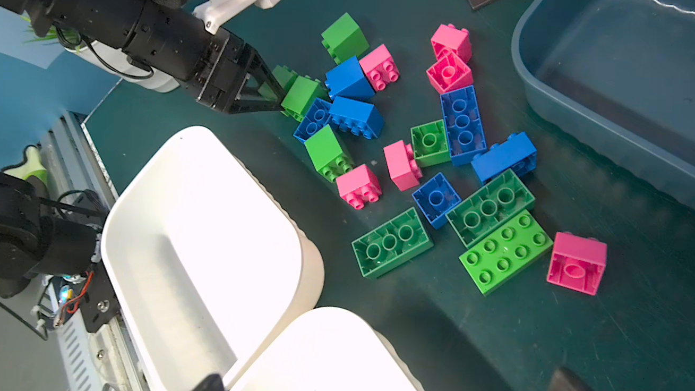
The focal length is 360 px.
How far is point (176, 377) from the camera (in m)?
0.30
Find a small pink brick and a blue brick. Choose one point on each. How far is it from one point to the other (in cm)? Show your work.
Small pink brick: pixel (403, 168), depth ≈ 31.4 cm
Blue brick: pixel (467, 139), depth ≈ 31.6 cm
Difference in the image plane ≈ 6.2 cm
Depth difference = 31.6 - 31.4 = 0.2 cm
Straight-line distance = √(difference in the image plane² + depth difference²) = √(6.2² + 0.2²) = 6.2 cm
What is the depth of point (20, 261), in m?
0.38
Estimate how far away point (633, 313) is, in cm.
24.6
